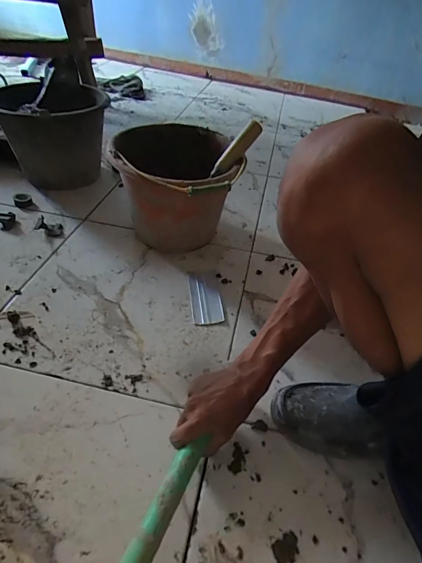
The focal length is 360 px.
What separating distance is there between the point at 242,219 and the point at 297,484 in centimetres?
60.8

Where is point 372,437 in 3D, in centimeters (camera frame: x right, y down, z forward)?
(20.0, 19.2, 43.9)

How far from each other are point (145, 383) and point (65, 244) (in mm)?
377

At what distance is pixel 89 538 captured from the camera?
0.38 meters

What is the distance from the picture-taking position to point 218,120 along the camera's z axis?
1460 mm

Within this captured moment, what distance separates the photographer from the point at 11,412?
18.68 inches

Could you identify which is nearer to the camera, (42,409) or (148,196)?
(42,409)

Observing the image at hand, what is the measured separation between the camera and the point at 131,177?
2.011 ft

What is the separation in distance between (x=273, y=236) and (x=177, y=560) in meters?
0.65

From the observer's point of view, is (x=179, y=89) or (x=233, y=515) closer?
(x=233, y=515)

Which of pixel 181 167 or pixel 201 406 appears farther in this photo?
pixel 181 167

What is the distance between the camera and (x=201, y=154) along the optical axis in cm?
80.7

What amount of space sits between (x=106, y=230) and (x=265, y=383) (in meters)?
0.53

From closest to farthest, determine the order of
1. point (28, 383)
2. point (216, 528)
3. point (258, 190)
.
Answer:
point (216, 528) < point (28, 383) < point (258, 190)

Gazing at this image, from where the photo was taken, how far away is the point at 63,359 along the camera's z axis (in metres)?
0.55

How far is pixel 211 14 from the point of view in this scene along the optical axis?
70.25 inches

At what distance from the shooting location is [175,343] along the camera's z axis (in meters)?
0.59

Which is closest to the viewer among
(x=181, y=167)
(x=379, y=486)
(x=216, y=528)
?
(x=216, y=528)

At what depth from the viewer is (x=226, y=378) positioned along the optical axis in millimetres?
446

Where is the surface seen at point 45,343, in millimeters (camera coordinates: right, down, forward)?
(-263, 99, 566)

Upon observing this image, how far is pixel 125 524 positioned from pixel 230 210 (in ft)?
2.31

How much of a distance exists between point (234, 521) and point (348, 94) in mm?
1855

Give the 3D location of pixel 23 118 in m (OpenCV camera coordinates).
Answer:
(-0.381, -0.332, 0.723)
